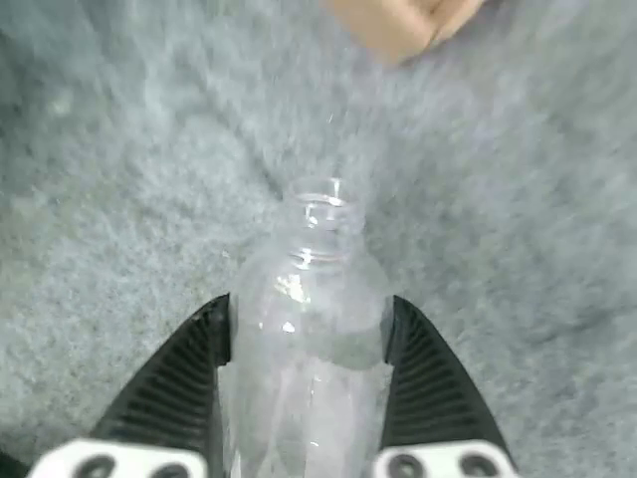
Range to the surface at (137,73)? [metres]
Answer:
about 0.177 m
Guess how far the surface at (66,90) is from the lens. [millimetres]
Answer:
about 176 mm
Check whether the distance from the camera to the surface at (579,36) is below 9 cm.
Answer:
no
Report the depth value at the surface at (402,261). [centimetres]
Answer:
about 19.7 cm
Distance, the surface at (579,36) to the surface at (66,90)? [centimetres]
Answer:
about 20.6 cm
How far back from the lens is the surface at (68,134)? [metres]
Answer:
about 0.179 m
